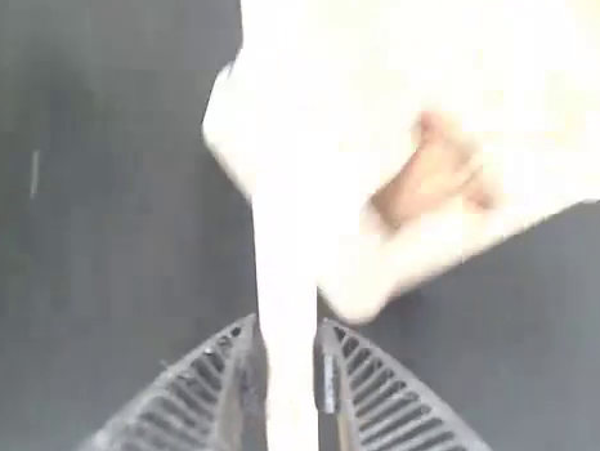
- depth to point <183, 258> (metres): 0.285
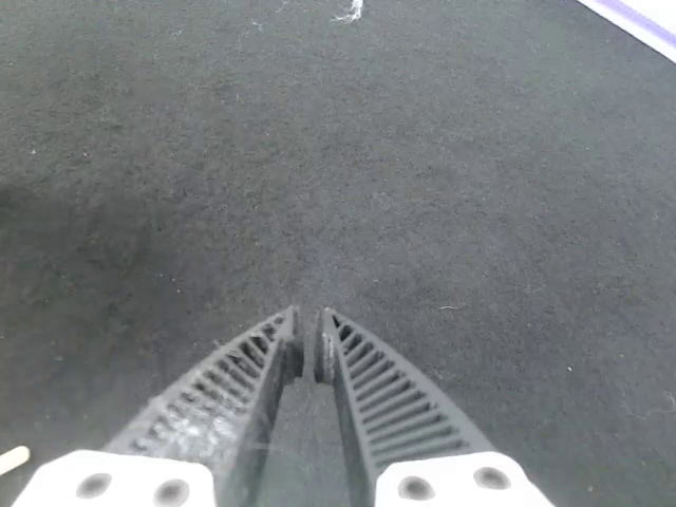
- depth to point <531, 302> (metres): 0.184
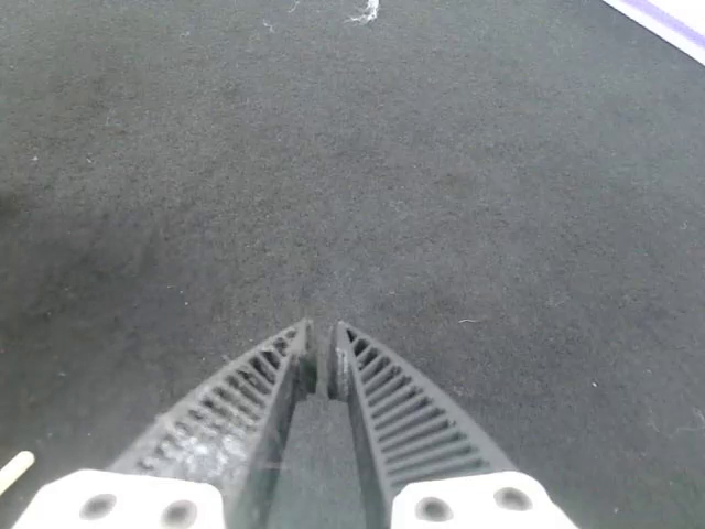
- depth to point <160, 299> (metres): 0.199
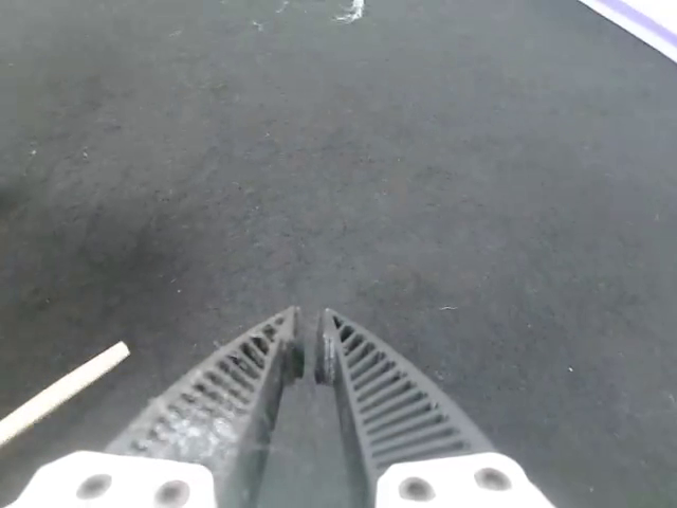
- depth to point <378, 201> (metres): 0.211
